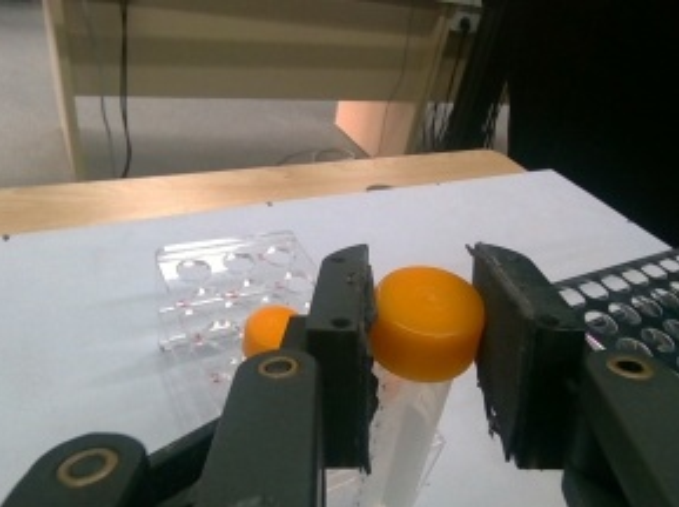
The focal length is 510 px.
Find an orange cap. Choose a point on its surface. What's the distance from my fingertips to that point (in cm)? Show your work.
Where the fingertips would meet: at (415, 310), depth ≈ 11.2 cm
Orange cap: at (428, 303), depth ≈ 10.0 cm
Ahead = object depth - fingertip depth = 10.0 - 11.2 = -1.2 cm
Right of the fingertips ≈ 0.2 cm
Down from the fingertips ≈ -0.2 cm
Straight-line distance = sqrt(ahead^2 + right^2 + down^2) = sqrt((-1.2)^2 + 0.2^2 + (-0.2)^2) = 1.2 cm
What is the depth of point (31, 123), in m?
1.915
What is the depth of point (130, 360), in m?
0.294
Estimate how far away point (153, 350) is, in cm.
30.3
